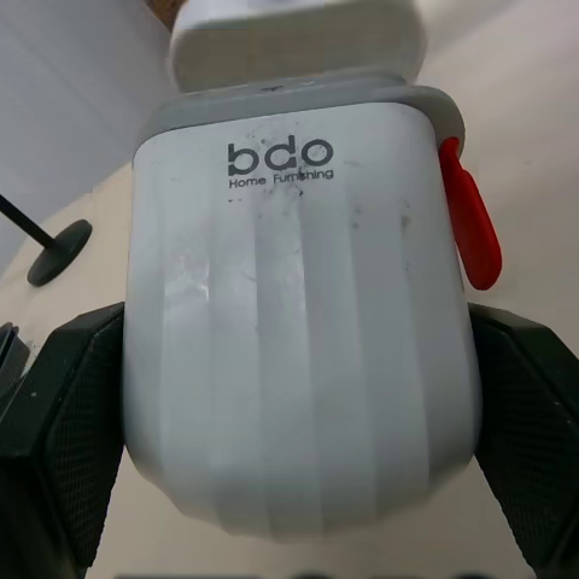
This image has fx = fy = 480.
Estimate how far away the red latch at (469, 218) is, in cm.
10.2
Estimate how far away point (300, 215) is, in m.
0.075
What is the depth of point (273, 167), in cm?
8.0
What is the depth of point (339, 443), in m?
0.065
